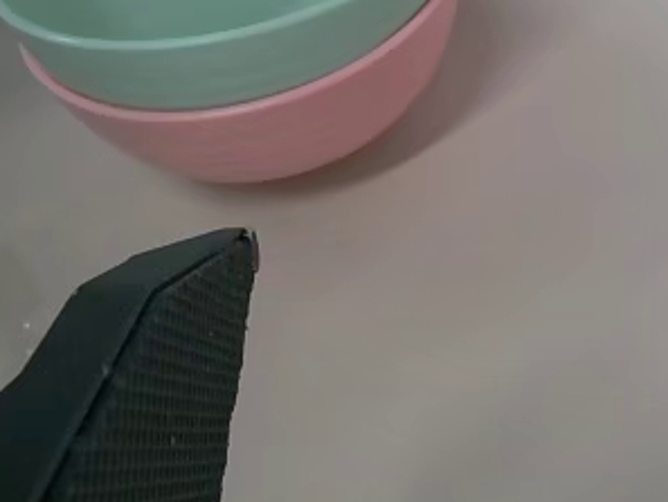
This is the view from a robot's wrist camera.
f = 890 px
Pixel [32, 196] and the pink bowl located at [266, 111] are 10 cm apart.
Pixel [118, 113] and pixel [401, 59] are 7 cm apart.
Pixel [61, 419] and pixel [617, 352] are 16 cm apart.
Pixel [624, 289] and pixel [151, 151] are 13 cm apart.
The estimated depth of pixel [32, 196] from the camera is 29 cm.
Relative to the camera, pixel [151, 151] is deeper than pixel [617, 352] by 4 cm.
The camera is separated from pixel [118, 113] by 23 cm.
